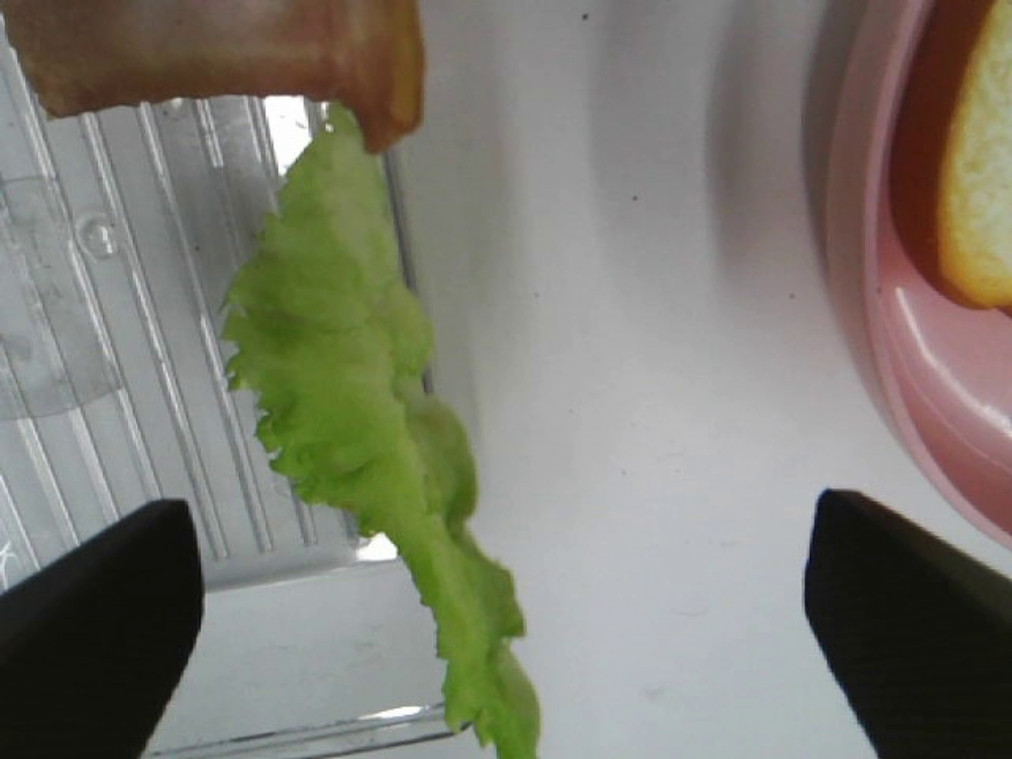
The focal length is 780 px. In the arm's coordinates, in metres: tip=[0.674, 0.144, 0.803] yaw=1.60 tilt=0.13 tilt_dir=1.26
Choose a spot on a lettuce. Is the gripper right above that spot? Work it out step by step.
Lettuce: at (350, 411)
Spot straight below the gripper: (463, 359)
Error right in the image ≈ -0.026 m
Error up in the image ≈ -0.006 m
Image right, in the arm's axes = (cos(yaw), sin(yaw)) = (cos(1.60), sin(1.60)) = (-0.029, 1.000)
Image up, in the arm's axes = (-sin(yaw), cos(yaw)) = (-1.000, -0.029)
Move = error right * image right + error up * image up = -0.026 * (-0.029, 1.000) + (-0.006) * (-1.000, -0.029) = (0.007, -0.026) m
Target = tip + move = (0.674, 0.144) + (0.007, -0.026) = (0.681, 0.118) m
Distance to move = sqrt(0.007^2 + (-0.026)^2) = 0.027 m
Lined up (within 0.02 m)? 0.027 >= 0.02, so no
